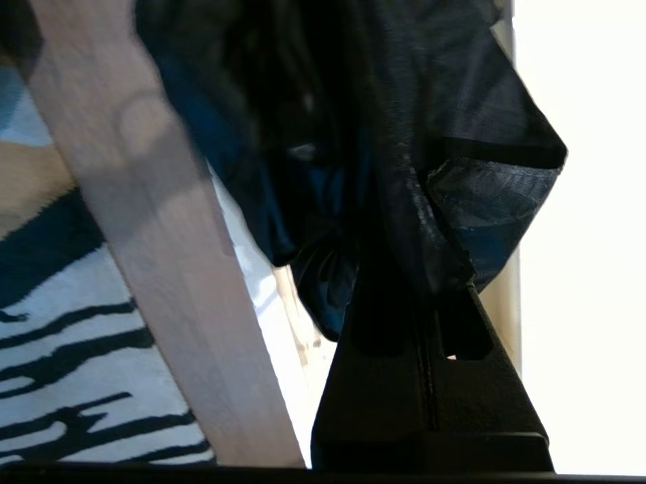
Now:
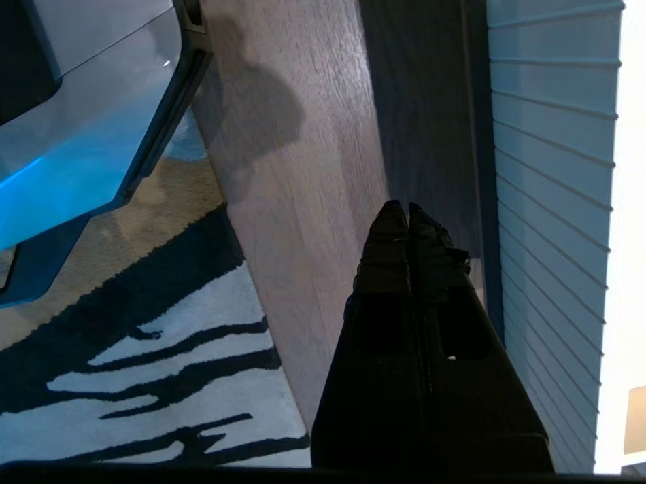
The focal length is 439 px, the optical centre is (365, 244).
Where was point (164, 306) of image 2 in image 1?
[27, 288]
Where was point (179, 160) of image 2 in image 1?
[24, 145]
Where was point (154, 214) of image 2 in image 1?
[4, 199]
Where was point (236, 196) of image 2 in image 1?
[89, 180]
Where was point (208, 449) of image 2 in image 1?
[91, 428]
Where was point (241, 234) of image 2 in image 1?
[98, 217]
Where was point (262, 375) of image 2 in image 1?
[136, 354]
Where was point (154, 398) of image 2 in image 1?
[29, 379]
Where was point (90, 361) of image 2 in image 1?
out of view
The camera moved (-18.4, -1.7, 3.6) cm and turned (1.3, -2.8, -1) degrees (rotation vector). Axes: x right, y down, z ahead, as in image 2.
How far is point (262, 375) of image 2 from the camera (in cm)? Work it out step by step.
Match in image 1: (136, 354)
Lens distortion: small
With the camera's turn undone = (136, 354) rotated by (-1.3, 2.8, 1) degrees = (159, 358)
Disparity in x = 159 - 262 = -103 px
Pixels from centre = 159 - 365 = -206 px
Depth = (focal length * move right - pixels from centre * move ahead) / disparity = (439 * (-18.4) - (-206) * 3.6) / (-103) = (-8077.6 - (-741.6)) / (-103) = -7336 / (-103) = 71.2 cm
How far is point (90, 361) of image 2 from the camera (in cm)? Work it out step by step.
Match in image 1: out of view, so can't triangulate
Estimated depth ~ 65.5 cm
